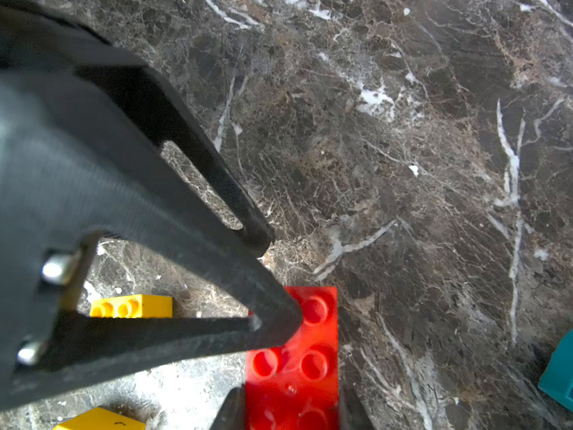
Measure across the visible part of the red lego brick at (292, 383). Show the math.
True size ≈ 3.0 cm
Edge pixels: (245, 383), (337, 383)
Size in the image = 337 − 245 = 92 px
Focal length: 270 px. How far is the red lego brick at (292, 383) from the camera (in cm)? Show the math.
Distance from the camera = focal length × true size / size in the image = 270 × 3.0 / 92 = 8.8 cm
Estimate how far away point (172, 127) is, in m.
0.103
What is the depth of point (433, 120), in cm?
21.1
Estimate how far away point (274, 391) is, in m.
0.086
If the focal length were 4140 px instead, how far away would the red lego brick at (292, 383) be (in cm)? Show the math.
Distance from the camera = focal length × true size / size in the image = 4140 × 3.0 / 92 = 135.0 cm
